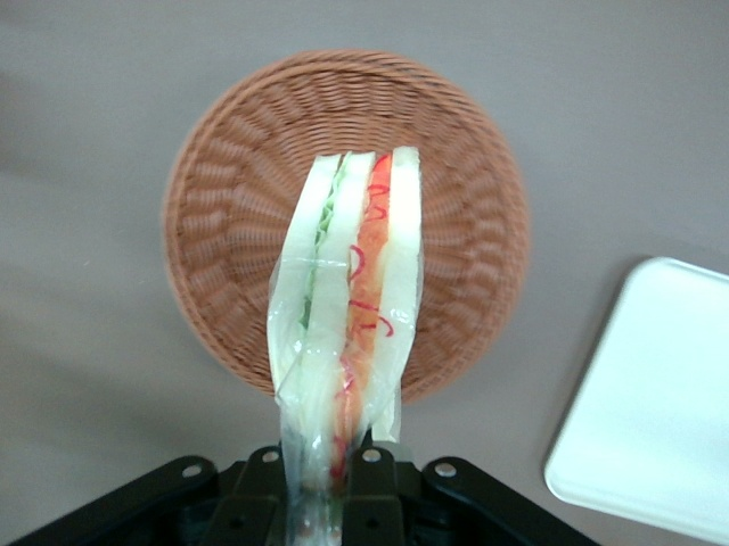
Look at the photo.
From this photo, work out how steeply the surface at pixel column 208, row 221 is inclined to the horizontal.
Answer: About 57 deg
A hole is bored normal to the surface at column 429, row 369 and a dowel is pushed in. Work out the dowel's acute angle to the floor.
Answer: About 33 deg
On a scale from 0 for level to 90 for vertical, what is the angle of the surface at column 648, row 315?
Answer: About 1 deg
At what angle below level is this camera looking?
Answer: About 79 deg
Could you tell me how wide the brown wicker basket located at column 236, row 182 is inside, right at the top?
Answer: About 10.6 in
